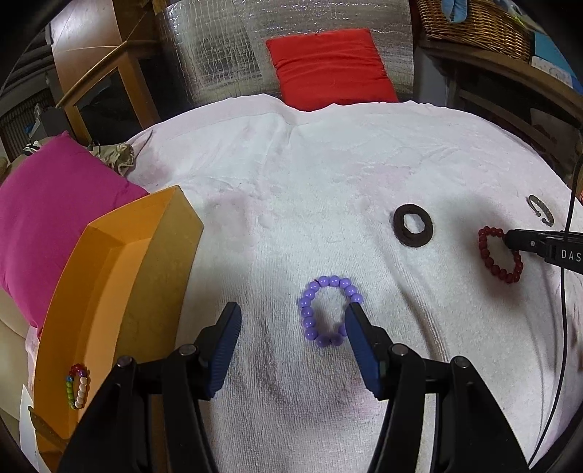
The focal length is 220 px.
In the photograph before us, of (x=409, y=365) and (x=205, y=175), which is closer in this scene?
(x=409, y=365)

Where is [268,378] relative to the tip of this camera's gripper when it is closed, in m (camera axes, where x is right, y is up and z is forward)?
(-0.015, -0.054, 0.005)

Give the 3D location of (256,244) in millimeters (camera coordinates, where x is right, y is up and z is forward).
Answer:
(-33, 5, 218)

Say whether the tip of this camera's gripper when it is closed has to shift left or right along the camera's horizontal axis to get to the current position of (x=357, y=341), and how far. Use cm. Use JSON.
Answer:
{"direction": "right", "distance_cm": 3.2}

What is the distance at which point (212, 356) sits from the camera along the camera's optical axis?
76 mm

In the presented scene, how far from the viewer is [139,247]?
255mm

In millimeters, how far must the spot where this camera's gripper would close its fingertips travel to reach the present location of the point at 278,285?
55

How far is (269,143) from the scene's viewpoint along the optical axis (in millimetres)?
373

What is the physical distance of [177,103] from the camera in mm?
731

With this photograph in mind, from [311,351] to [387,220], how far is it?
0.14m

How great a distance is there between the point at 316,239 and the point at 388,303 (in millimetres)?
88

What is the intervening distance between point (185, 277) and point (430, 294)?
217 millimetres

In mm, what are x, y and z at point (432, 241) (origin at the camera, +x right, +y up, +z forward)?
(131, 8, 176)

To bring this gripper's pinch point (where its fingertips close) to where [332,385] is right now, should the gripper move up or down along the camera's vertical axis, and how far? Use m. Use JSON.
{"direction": "down", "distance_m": 0.054}

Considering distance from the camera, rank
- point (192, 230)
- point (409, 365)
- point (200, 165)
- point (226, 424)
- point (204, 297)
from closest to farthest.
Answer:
point (409, 365), point (226, 424), point (204, 297), point (192, 230), point (200, 165)

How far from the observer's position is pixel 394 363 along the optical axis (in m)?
0.07

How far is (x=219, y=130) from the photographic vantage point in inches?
16.70

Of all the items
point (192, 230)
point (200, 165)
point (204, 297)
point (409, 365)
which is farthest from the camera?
point (200, 165)

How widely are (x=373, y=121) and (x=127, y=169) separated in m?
0.58

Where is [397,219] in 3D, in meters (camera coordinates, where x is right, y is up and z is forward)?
(0.100, 0.029, 0.193)

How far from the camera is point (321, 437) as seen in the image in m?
0.10

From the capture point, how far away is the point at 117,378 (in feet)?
0.18

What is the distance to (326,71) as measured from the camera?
0.56 metres

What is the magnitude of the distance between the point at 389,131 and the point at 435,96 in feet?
2.87

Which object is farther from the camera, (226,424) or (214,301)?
(214,301)

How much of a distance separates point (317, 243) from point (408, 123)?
0.37 meters

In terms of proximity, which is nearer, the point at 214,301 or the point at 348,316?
the point at 348,316
